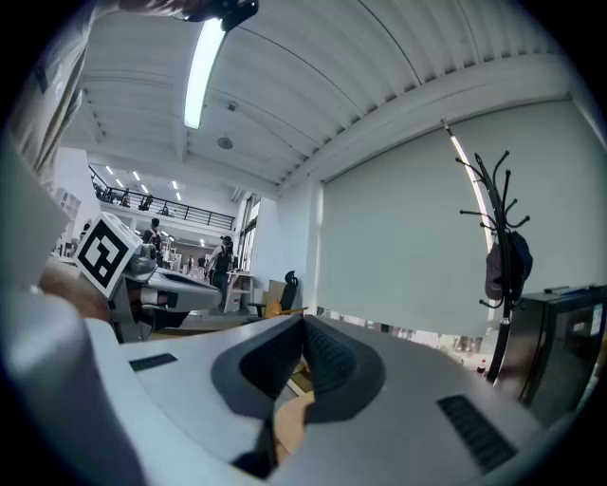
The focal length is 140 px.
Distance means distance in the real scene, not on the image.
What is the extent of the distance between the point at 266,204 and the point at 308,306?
112.70 inches

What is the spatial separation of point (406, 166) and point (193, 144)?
3080mm

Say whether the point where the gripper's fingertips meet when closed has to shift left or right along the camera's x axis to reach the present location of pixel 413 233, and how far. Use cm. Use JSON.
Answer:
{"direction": "right", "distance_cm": 94.7}

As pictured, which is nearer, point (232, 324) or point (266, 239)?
point (232, 324)

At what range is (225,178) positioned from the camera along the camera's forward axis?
2.353 m

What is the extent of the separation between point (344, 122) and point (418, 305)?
214.2cm

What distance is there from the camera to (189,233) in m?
5.586

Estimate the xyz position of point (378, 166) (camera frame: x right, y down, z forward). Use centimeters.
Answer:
(85.9, -90.5, 146.8)

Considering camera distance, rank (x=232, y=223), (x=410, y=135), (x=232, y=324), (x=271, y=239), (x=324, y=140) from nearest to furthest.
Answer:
(x=410, y=135) → (x=324, y=140) → (x=232, y=324) → (x=271, y=239) → (x=232, y=223)

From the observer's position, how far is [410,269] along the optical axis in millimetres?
1049

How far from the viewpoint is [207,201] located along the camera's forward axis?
237.41 inches

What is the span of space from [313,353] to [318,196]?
224.1cm

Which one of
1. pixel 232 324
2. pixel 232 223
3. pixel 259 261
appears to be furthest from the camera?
pixel 232 223

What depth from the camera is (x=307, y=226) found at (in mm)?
1989

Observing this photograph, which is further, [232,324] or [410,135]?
[232,324]

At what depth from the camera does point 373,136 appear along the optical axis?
134.4 cm

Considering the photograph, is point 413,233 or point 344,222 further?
point 344,222

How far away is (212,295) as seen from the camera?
0.539 ft

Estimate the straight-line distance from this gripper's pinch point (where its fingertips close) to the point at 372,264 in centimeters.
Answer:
141.7

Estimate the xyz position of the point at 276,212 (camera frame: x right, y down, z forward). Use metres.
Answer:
(-0.645, -0.670, 3.024)

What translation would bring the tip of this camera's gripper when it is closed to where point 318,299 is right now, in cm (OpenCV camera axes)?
(16.7, 70.2, 172.6)

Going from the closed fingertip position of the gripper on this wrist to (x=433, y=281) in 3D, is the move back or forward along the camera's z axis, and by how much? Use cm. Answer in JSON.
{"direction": "forward", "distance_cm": 76.7}

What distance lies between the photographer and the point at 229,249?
3.064 metres

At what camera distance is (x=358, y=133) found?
4.551 ft

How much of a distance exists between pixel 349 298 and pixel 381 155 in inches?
67.97

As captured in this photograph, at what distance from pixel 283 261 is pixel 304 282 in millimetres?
687

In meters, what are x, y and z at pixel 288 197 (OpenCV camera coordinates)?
(-0.337, -0.873, 2.680)
